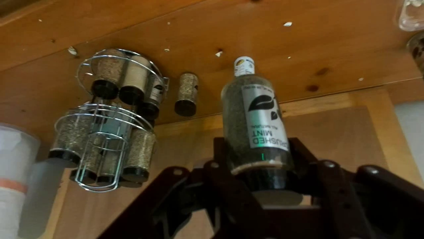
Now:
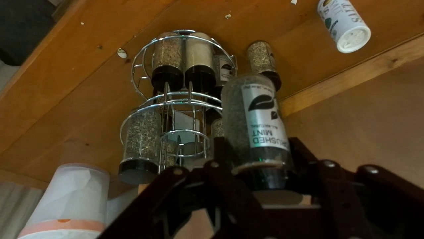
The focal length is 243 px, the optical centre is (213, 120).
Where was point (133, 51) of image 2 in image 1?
[83, 52]
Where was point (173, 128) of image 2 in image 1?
[100, 130]
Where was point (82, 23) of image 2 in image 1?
[40, 20]
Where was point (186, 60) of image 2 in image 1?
[124, 78]
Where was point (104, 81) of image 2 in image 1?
[52, 66]
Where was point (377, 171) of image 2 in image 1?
on the gripper
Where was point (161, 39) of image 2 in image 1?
[106, 55]
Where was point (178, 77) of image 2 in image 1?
[113, 92]
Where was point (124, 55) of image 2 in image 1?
[74, 53]
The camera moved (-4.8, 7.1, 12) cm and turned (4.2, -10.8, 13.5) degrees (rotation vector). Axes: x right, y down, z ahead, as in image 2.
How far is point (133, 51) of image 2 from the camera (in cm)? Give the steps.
In image 1: (83, 52)
Lens distortion: small
With the camera's turn undone = (83, 52) rotated by (-4.2, 10.8, -13.5) degrees = (129, 99)
Parallax in y = 99 − 51 = 48 px
Pixels from centre = 99 − 120 = -21 px
Depth = (focal length × move down − pixels from centre × move ahead) ÷ parallax = (243 × 7.1 − (-21) × 12) ÷ 48 = (1725.3 − (-252)) ÷ 48 = 1977.3 ÷ 48 = 41.2 cm
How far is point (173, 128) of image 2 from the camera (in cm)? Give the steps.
In image 1: (100, 130)
Lens distortion: small
With the camera's turn undone = (100, 130) rotated by (-4.2, 10.8, -13.5) degrees = (158, 166)
Parallax in y = 166 − 128 = 38 px
Pixels from centre = 166 − 120 = 46 px
Depth = (focal length × move down − pixels from centre × move ahead) ÷ parallax = (243 × 7.1 − 46 × 12) ÷ 38 = (1725.3 − 552) ÷ 38 = 1173.3 ÷ 38 = 30.9 cm
